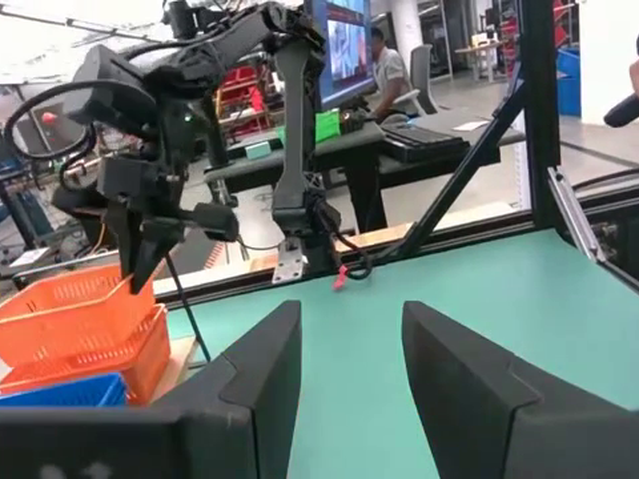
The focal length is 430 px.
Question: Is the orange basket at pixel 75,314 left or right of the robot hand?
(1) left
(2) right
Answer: 1

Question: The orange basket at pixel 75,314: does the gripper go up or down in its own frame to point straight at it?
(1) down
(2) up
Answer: 1

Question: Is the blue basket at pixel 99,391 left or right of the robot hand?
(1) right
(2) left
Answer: 2

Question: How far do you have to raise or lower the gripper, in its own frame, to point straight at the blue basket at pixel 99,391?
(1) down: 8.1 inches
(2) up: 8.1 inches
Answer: 1

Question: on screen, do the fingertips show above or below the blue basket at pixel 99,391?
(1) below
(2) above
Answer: 2

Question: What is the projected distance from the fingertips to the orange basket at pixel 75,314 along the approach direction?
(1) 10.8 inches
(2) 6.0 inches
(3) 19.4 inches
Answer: 1

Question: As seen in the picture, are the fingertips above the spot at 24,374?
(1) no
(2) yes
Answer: 2

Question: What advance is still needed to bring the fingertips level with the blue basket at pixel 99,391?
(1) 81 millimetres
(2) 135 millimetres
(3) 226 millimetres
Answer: 3

